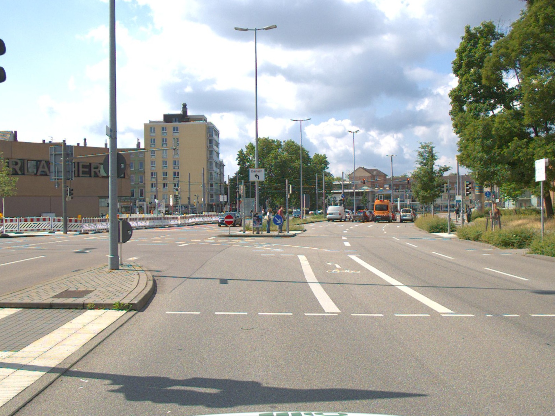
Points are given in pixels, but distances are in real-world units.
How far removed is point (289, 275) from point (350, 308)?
4854 millimetres

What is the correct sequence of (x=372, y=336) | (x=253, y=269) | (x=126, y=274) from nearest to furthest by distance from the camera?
(x=372, y=336) < (x=126, y=274) < (x=253, y=269)

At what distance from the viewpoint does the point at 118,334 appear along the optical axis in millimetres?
7034

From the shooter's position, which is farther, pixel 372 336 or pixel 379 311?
pixel 379 311

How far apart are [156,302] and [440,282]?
6514 mm

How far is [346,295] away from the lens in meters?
10.6

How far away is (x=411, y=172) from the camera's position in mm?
45476

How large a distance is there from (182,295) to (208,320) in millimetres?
2480

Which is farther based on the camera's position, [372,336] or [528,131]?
[528,131]

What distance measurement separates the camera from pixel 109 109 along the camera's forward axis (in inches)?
522

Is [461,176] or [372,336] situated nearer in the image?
[372,336]

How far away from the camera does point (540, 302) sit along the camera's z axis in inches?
388

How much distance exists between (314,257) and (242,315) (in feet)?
35.5

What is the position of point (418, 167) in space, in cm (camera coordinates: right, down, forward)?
(1147, -317, 4569)

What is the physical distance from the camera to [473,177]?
2701 centimetres

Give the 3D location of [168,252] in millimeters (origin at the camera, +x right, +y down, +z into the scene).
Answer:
(-3967, 1551, 20379)

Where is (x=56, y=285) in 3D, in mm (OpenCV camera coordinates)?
(-4208, 1409, 10628)

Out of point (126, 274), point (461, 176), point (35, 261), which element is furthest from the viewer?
point (461, 176)

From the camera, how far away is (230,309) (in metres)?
8.82

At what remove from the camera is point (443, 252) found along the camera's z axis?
21.5m

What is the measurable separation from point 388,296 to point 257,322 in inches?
140

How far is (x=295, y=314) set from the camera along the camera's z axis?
8.47m

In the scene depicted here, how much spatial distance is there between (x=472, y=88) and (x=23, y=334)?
42.7m
